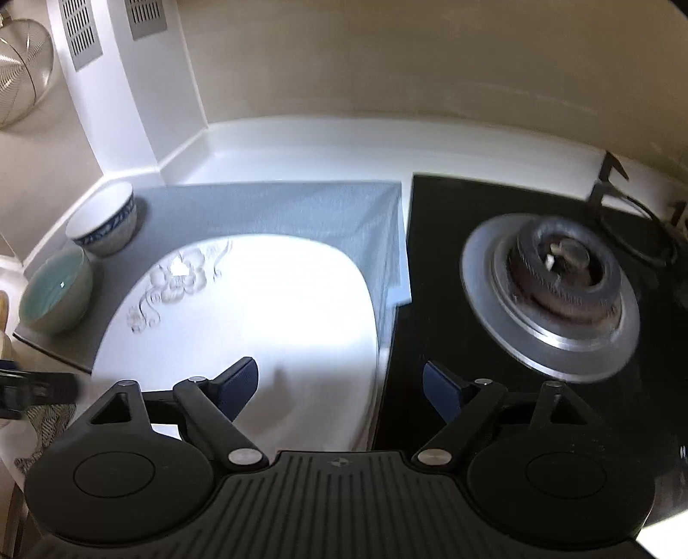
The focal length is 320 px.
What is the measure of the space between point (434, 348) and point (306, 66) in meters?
0.428

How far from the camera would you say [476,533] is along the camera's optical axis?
0.036m

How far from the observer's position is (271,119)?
46.8 cm

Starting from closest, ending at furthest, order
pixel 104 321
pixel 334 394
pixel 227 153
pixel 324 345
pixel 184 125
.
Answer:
pixel 334 394
pixel 324 345
pixel 104 321
pixel 184 125
pixel 227 153

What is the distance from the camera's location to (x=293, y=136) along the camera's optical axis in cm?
47.7

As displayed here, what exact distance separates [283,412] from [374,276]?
137 mm

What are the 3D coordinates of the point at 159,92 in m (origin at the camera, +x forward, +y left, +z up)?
(0.369, 0.274, 0.304)

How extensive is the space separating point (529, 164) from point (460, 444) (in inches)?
18.99

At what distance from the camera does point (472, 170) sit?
15.75 inches

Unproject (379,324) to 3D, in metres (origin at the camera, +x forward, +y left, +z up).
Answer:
(0.245, -0.031, -0.025)

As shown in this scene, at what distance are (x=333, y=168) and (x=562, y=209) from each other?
1.032 ft

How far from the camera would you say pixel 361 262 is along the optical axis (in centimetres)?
29.1

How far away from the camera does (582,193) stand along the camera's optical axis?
35.6cm

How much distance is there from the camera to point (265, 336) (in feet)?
0.805

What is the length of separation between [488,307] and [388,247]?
0.348 ft

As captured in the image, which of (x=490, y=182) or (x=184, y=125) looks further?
(x=184, y=125)

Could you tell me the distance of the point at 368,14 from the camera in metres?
0.317

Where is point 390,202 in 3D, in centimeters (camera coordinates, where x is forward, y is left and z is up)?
(34.4, -5.7, 9.8)

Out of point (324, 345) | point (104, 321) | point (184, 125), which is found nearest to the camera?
point (324, 345)

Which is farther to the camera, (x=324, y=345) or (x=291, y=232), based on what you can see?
(x=291, y=232)

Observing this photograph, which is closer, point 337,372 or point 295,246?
point 337,372

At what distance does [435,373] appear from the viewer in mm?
118

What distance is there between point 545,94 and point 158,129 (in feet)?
1.911
